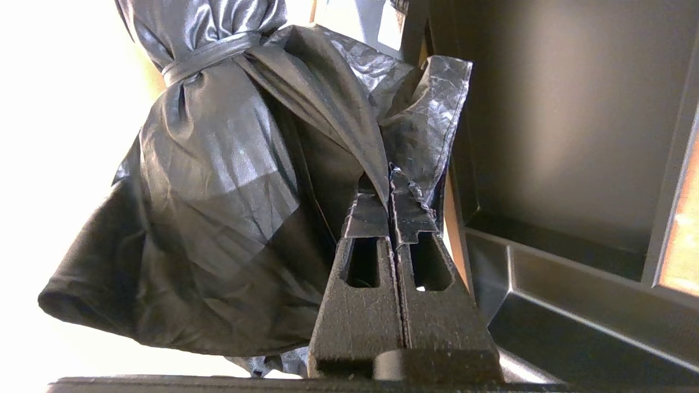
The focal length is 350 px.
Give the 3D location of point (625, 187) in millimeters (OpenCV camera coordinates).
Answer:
(292, -8, 371)

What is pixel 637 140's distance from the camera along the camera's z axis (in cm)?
35.2

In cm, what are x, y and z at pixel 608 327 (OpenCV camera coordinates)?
(47.6, 24.5, 64.3)

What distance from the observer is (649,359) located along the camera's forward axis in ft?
1.904

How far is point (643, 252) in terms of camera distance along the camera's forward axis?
1.333ft

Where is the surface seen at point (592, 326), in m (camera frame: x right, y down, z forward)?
(0.462, 0.250, 0.665)

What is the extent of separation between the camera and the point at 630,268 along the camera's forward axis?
41.4 cm

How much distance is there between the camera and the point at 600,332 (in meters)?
0.649

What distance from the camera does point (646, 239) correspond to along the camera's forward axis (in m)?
0.393

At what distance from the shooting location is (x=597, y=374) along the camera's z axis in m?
0.604

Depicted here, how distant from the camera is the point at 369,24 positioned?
0.256 m

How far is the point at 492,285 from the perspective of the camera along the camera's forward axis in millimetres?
735

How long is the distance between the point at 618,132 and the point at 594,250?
6.20 inches
